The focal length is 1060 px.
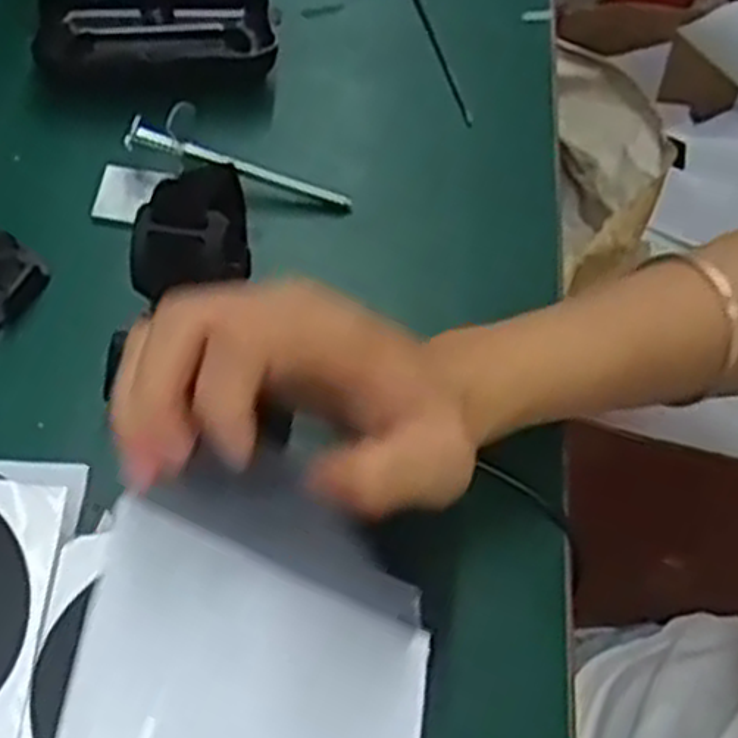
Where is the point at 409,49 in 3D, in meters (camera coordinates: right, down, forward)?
(0.020, -0.159, 0.533)

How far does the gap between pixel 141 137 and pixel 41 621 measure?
22.2 centimetres

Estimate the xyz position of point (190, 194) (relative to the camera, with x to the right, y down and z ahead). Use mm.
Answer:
(-65, -63, 381)

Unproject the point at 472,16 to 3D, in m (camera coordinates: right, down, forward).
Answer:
(0.052, -0.178, 0.546)

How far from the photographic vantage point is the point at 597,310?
397 mm

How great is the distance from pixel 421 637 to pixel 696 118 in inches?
39.18

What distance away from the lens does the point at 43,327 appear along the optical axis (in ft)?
1.421

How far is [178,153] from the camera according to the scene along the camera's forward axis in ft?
1.513

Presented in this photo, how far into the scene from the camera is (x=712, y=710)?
45.4 cm

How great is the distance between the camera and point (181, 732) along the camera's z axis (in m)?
0.296

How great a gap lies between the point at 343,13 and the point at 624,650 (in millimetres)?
355

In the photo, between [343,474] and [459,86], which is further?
[459,86]

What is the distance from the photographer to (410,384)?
31.4 cm

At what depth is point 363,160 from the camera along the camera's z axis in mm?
488

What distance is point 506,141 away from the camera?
50.7cm

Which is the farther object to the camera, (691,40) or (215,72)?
(691,40)

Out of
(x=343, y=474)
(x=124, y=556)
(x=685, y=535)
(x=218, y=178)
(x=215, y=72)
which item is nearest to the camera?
(x=343, y=474)

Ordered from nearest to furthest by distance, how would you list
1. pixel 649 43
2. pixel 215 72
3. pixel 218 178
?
pixel 218 178 → pixel 215 72 → pixel 649 43

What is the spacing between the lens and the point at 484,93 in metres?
0.515

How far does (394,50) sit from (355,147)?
69 millimetres

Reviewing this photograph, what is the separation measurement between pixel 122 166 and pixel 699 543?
676 mm

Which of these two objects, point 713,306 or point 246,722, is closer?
point 246,722

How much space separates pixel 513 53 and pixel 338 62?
3.48 inches
